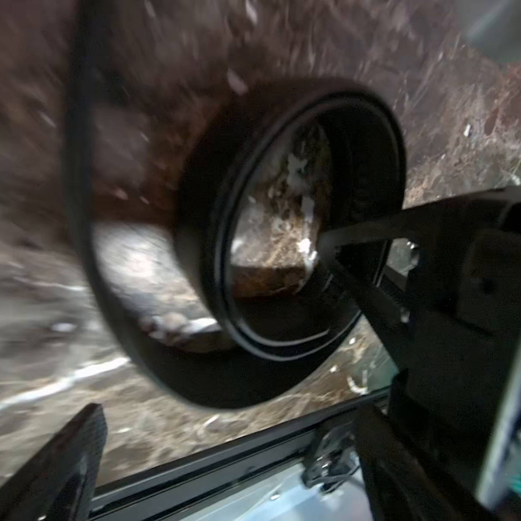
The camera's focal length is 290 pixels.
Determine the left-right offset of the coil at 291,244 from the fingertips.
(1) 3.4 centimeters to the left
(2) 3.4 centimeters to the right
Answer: (2) 3.4 centimeters to the right
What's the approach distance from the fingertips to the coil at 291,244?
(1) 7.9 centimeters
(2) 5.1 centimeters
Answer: (1) 7.9 centimeters
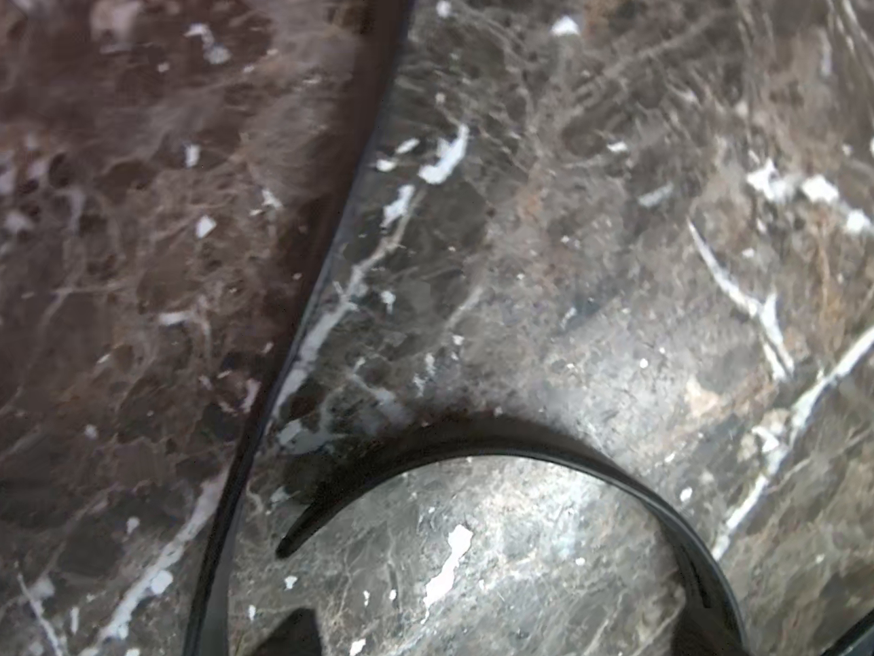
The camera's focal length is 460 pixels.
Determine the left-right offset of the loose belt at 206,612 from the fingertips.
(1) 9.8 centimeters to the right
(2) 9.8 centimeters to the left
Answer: (2) 9.8 centimeters to the left
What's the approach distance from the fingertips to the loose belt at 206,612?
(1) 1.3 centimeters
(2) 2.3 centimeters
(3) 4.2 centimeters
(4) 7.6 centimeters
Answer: (3) 4.2 centimeters
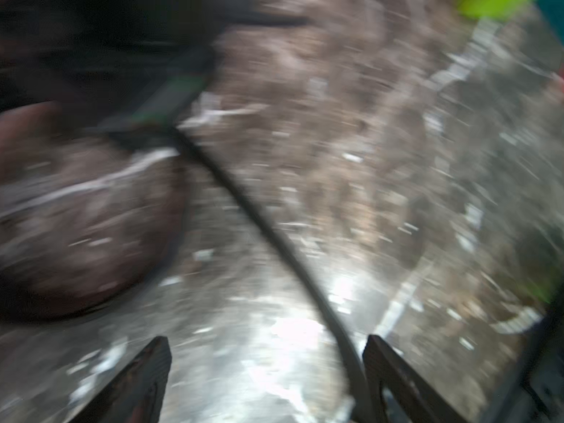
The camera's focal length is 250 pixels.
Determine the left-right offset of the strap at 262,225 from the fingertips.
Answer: 0.3 centimeters to the left.
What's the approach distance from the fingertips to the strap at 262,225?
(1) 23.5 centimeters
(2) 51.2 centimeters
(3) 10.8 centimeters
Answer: (3) 10.8 centimeters
